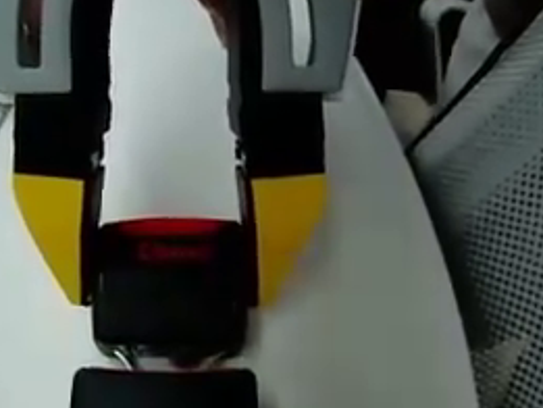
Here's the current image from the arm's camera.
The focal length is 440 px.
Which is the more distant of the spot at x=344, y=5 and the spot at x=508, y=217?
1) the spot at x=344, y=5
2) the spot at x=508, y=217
2) the spot at x=508, y=217

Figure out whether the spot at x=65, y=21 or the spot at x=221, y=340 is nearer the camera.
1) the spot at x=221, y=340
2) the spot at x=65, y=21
2) the spot at x=65, y=21

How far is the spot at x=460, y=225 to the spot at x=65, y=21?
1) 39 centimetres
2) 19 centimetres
2) 19 centimetres

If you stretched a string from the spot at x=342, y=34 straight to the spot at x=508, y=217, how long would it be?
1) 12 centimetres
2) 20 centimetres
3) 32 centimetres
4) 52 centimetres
1) 12 centimetres

